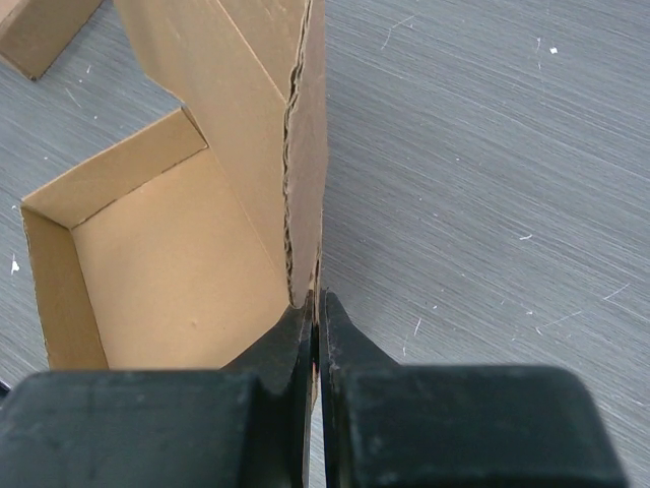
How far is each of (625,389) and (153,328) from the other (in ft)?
1.447

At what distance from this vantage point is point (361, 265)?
0.393 m

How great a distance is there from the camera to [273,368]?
78 millimetres

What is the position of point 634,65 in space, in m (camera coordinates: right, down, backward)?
(0.326, -0.189, -0.409)

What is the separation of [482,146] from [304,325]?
0.368 metres

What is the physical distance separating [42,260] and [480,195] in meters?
0.421

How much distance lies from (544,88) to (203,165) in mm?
370

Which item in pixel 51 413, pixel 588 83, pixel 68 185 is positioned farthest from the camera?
pixel 588 83

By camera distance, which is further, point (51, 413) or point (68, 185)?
point (68, 185)

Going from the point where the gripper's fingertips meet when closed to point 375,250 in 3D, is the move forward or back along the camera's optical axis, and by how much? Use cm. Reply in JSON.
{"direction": "forward", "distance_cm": 24.6}

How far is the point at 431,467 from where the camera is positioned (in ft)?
0.096

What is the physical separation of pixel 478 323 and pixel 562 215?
0.136m

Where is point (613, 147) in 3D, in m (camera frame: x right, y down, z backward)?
(0.294, -0.100, -0.393)

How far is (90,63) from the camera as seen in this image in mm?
476

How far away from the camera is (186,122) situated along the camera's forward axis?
39.3 cm

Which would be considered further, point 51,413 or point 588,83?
point 588,83

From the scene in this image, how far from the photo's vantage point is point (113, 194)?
0.420 metres

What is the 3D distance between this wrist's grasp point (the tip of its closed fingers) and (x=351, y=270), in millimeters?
246

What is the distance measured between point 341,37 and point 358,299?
0.972 ft

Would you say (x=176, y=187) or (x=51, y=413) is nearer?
(x=51, y=413)

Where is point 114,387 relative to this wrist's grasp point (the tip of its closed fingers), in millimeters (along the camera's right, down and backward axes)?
(-15, -6, 116)

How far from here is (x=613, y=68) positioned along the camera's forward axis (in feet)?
1.347

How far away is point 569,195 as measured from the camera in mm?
388

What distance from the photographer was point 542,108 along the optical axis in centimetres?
40.9

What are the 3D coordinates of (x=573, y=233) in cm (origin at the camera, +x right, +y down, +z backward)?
(24.4, -1.5, -38.0)

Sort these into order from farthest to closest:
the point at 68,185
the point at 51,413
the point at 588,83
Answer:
the point at 588,83
the point at 68,185
the point at 51,413

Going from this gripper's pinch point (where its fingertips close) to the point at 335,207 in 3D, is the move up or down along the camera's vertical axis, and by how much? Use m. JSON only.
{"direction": "up", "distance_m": 0.059}
